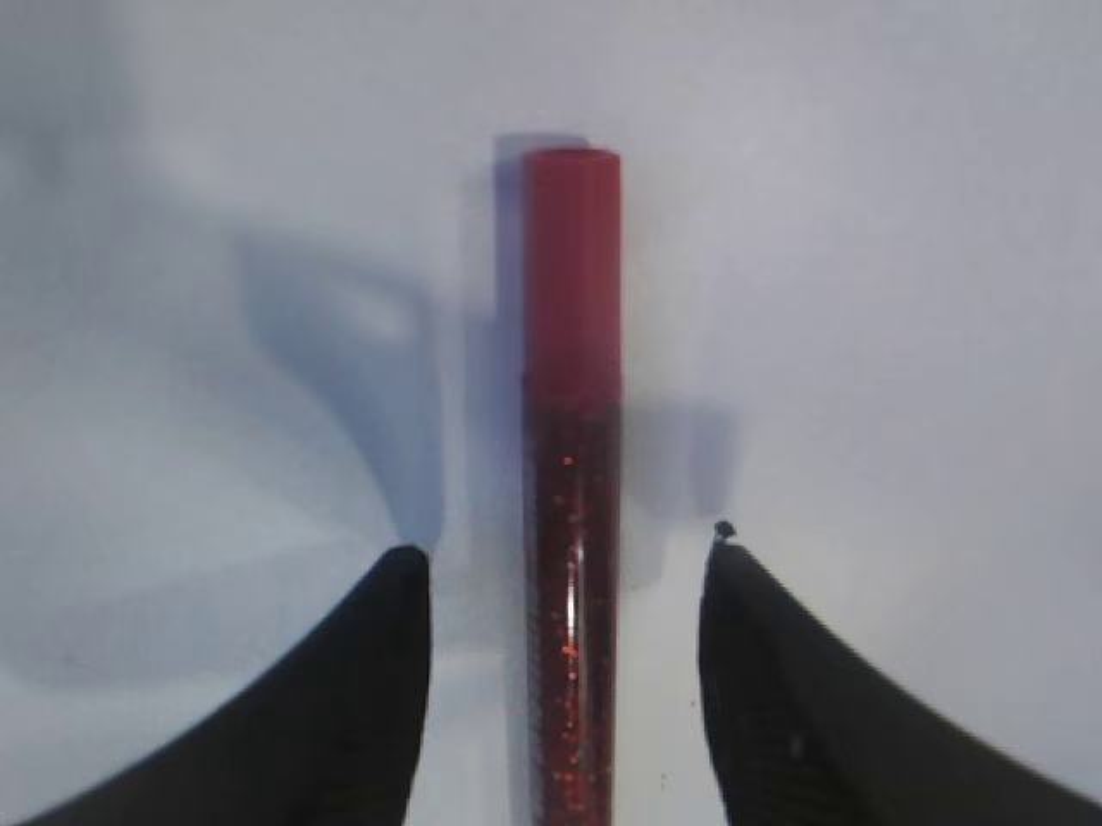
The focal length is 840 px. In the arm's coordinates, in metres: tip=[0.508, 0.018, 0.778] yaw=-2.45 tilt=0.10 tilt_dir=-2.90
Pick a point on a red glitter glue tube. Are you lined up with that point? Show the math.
Red glitter glue tube: at (572, 184)
Where the gripper would land: (566, 598)
Gap right in the image ~ 0.000 m
Gap up in the image ~ 0.058 m
Image right, in the arm's axes = (cos(yaw), sin(yaw)) = (cos(-2.45), sin(-2.45)) = (-0.770, -0.638)
Image up, in the arm's axes = (-sin(yaw), cos(yaw)) = (0.638, -0.770)
Move = gap right * image right + gap up * image up = 0.000 * (-0.770, -0.638) + 0.058 * (0.638, -0.770) = (0.037, -0.045) m
Target = tip + move = (0.508, 0.018) + (0.037, -0.045) = (0.545, -0.027) m
Length of the move = sqrt(0.037**2 + (-0.045)**2) = 0.058 m
Lined up (within 0.02 m)? 0.058 >= 0.02, so no
